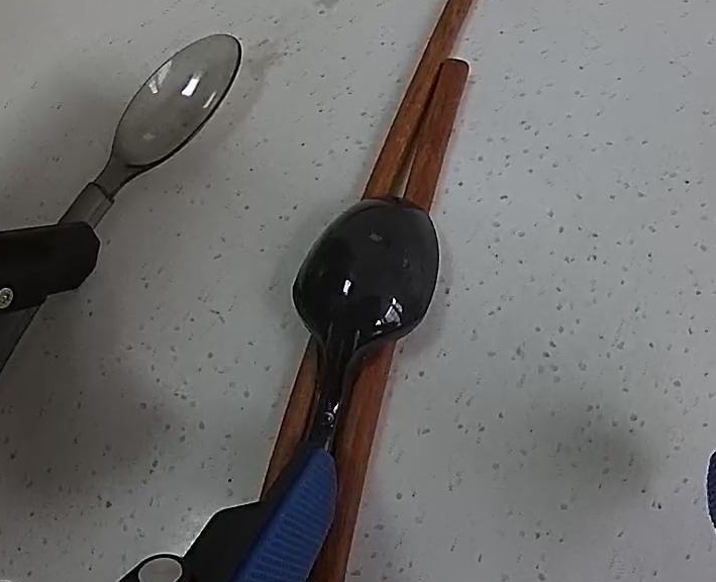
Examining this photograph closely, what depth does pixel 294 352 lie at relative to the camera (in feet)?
0.49

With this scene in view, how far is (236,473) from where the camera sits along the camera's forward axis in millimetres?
139

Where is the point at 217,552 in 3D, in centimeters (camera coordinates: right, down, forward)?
(-2.3, 3.8, 8.5)

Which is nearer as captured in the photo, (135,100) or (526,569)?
(526,569)

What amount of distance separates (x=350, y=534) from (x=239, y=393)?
0.04m

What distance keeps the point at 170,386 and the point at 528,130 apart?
0.12 meters

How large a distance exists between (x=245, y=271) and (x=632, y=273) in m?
0.10

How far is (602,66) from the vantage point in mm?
176

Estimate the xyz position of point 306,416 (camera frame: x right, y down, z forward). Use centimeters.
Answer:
(-1.2, 2.8, 13.7)

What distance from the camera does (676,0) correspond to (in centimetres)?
18.7

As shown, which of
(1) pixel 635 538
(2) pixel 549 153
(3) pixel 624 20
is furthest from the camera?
(3) pixel 624 20

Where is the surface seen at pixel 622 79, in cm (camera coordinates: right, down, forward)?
(7.9, -6.7, 17.3)

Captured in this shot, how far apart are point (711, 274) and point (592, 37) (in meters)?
0.09

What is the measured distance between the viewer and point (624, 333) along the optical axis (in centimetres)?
13.9

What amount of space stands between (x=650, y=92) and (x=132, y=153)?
0.16 metres

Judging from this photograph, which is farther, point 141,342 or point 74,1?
point 74,1

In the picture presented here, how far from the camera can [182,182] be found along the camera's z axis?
179 millimetres

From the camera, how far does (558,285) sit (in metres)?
0.15

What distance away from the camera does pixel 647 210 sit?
0.15 meters

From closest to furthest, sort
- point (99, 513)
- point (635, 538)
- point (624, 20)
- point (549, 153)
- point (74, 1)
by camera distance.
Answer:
point (635, 538)
point (99, 513)
point (549, 153)
point (624, 20)
point (74, 1)

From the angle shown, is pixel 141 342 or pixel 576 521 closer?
pixel 576 521

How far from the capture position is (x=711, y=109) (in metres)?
0.16

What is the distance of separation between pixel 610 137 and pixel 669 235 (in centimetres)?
3.5
